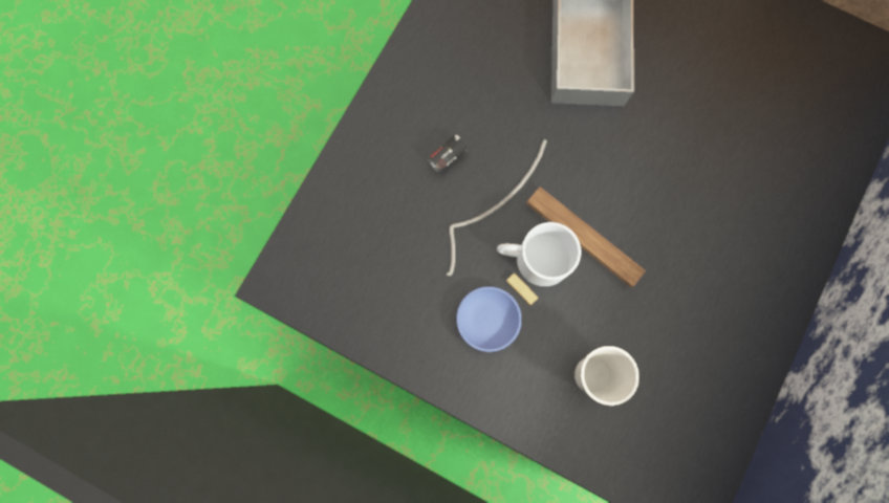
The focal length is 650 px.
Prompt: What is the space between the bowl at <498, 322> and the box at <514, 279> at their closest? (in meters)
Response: 0.019 m

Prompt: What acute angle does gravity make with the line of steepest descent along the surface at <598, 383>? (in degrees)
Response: 89°

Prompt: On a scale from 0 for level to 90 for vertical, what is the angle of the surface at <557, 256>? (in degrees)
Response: 0°

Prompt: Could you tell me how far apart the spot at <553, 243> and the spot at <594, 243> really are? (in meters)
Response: 0.067 m

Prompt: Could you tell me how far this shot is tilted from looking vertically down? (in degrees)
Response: 11°

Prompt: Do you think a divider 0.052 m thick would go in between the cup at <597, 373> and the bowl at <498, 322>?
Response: yes

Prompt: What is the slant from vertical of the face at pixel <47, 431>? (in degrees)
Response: 0°

